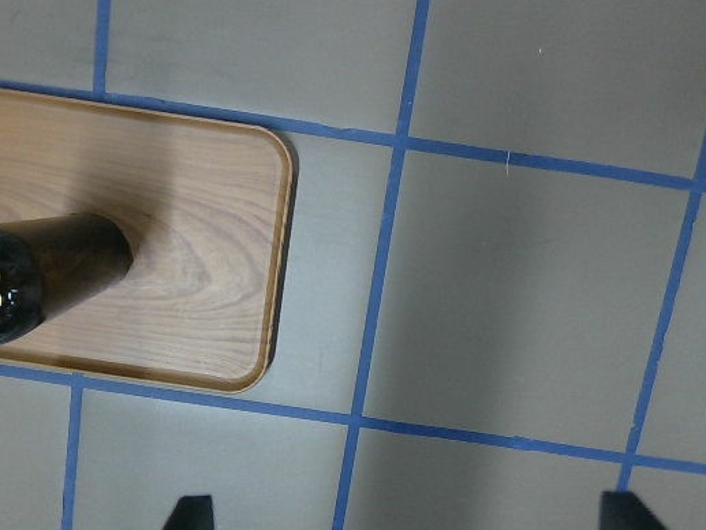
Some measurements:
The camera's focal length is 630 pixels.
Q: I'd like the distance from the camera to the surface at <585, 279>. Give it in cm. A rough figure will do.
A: 52 centimetres
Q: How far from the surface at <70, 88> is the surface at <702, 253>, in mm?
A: 527 millimetres
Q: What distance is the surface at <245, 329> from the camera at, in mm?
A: 532 millimetres
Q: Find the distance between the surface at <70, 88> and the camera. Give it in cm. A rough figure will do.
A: 50 centimetres
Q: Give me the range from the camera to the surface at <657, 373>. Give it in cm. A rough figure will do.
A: 53 centimetres
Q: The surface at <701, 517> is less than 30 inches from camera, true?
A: yes
